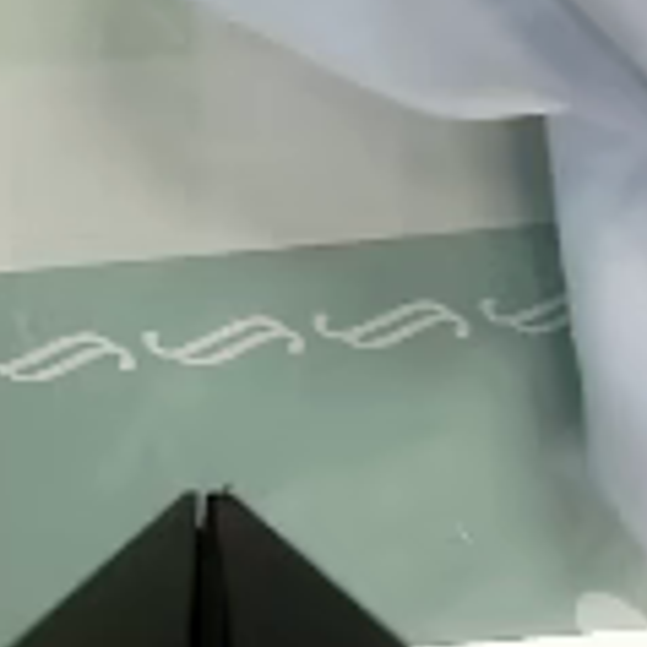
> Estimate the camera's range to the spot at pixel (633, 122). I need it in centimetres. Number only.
26.6
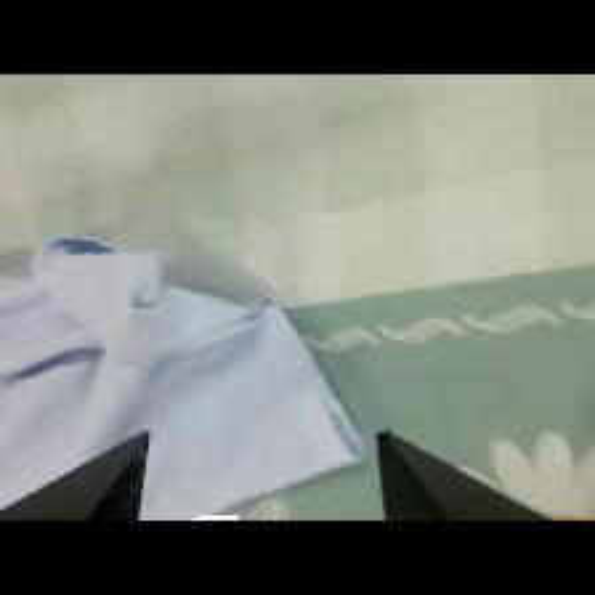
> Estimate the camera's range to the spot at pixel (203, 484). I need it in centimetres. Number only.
36.1
